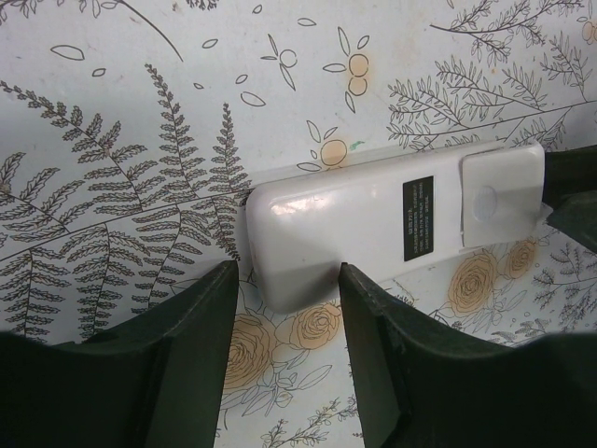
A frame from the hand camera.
(1) How far is point column 133, row 146 from me, looking through this camera? (Unit: cm)
Solution: 12.4cm
(2) Distance, point column 96, row 20 to point column 133, row 146? (Unit: cm)
Solution: 3.9cm
(3) What's the distance from my viewpoint to point column 391, row 72? (Unit: cm)
Solution: 15.7cm
(4) what depth is point column 355, row 416 at
(Unit: cm)
Solution: 20.8cm
(5) Does point column 111, row 273 sit beyond the 27cm mark from the camera? Write 1 for yes and 0 for no.
Solution: 0
(6) How far does the camera sit from point column 571, row 41? (Unit: cm)
Solution: 19.6cm
